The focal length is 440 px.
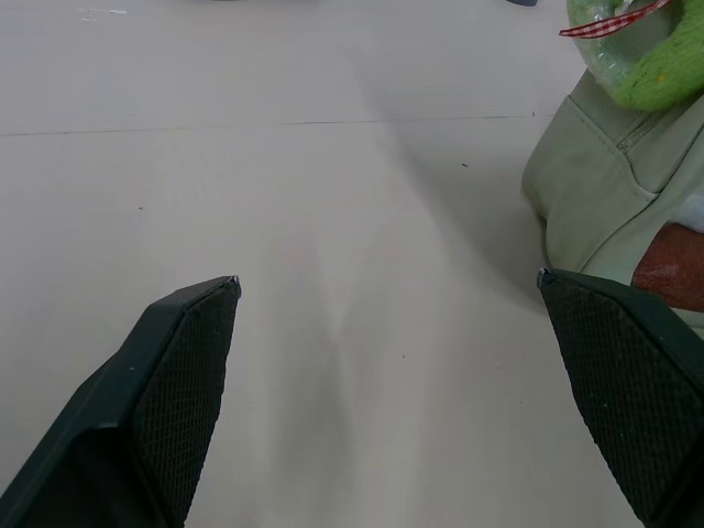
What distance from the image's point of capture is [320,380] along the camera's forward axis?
16.9cm

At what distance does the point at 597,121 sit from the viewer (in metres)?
0.208

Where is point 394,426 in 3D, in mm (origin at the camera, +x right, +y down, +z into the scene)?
(15, 60, 161)

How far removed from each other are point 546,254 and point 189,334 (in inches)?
8.72

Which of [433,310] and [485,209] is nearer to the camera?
[433,310]

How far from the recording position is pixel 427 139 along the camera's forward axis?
0.305 meters

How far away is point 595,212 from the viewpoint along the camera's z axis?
0.657ft

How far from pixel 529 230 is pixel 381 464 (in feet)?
0.554

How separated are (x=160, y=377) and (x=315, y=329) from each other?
0.404ft

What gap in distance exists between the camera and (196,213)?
21.8 cm

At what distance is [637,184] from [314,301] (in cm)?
14.7

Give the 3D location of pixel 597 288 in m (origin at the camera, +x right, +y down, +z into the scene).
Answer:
(0.045, 0.004, 0.080)

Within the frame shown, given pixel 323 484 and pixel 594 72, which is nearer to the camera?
pixel 323 484

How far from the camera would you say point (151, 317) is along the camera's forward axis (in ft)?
0.238

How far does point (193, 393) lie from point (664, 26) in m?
0.211

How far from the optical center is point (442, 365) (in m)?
0.182

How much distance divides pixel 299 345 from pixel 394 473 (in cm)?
6.1

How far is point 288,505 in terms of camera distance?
13.5cm

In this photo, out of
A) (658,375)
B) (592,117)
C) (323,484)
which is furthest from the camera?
(592,117)

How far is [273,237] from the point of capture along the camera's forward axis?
0.216 metres

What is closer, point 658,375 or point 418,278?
point 658,375

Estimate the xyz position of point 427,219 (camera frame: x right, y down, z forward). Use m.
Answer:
(0.041, -0.027, 0.248)

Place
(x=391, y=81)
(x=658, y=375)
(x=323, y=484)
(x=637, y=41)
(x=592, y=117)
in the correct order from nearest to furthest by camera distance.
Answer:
(x=658, y=375) → (x=323, y=484) → (x=637, y=41) → (x=592, y=117) → (x=391, y=81)
